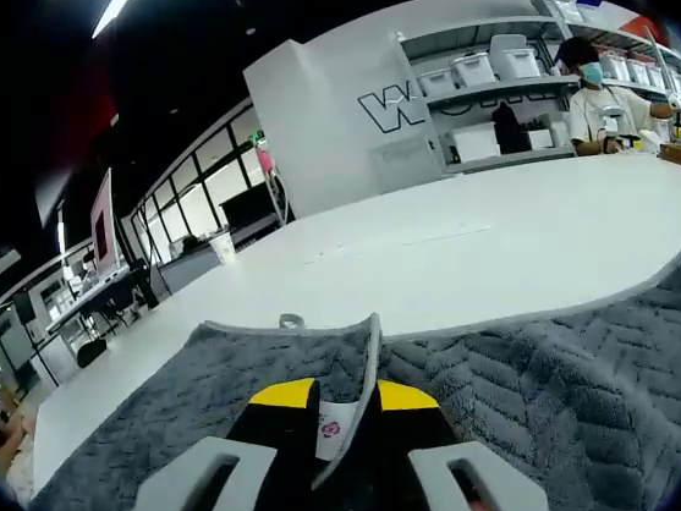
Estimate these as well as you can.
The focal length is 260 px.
farther item, the white table at pixel x=446, y=252 vs the towel at pixel x=544, y=373 = the white table
the white label at pixel x=333, y=429 depth value = 9.1 cm
farther target (the point at x=483, y=117, the point at x=208, y=395) = the point at x=483, y=117
the point at x=149, y=351 vs the point at x=389, y=148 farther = the point at x=389, y=148
the point at x=416, y=92 or the point at x=401, y=388 farther away = the point at x=416, y=92
